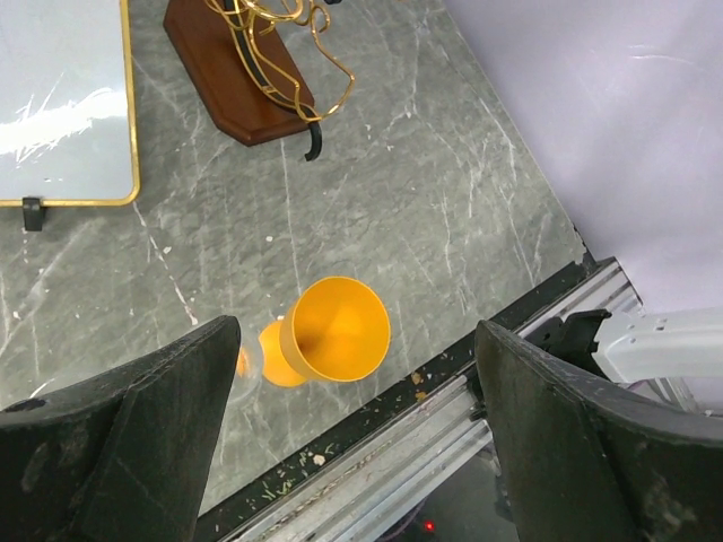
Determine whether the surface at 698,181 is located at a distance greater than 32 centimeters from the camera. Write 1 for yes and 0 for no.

1

